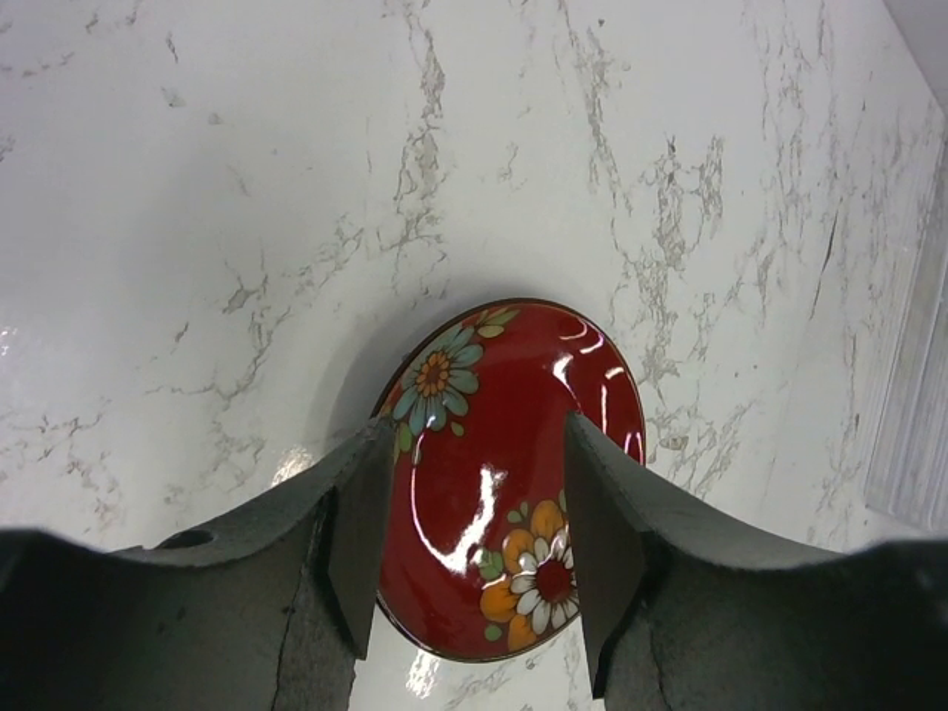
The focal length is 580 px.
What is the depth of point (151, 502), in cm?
19.1
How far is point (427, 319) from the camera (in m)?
0.24
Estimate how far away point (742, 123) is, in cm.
36.5
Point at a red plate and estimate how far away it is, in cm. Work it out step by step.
Pixel: (479, 581)
Edges: (508, 301), (513, 653)
Size in pixels = √((513 − 508)² + (653 − 301)²) = 352 px
Actual size ≈ 15.6 cm
Distance from the camera = focal length × actual size ÷ size in pixels = 580 × 15.6 ÷ 352 = 25.7 cm
